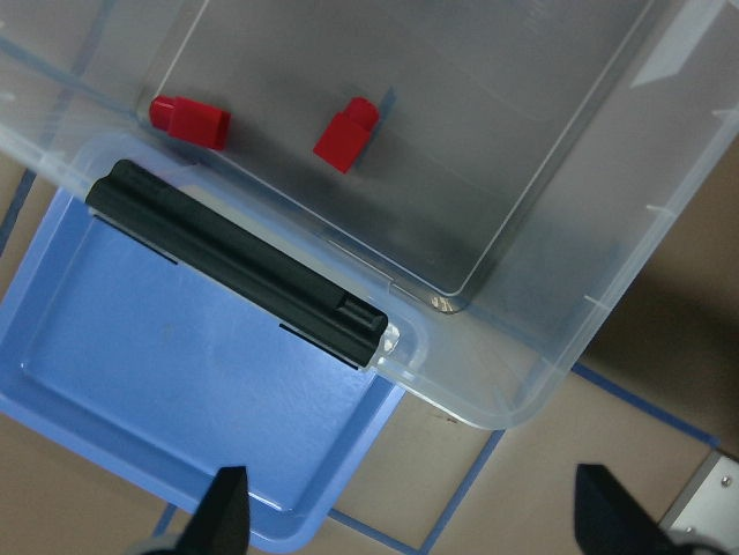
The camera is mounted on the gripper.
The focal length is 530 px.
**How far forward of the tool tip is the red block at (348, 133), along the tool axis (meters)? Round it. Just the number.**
0.27

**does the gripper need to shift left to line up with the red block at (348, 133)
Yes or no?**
yes

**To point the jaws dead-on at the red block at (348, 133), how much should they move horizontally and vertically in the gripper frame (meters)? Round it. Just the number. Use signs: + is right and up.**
(-0.03, 0.14)

